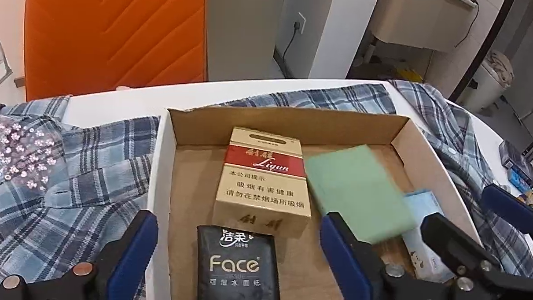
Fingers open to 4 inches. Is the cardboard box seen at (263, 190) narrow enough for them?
Yes.
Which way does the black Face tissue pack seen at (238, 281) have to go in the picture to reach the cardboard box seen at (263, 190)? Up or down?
up
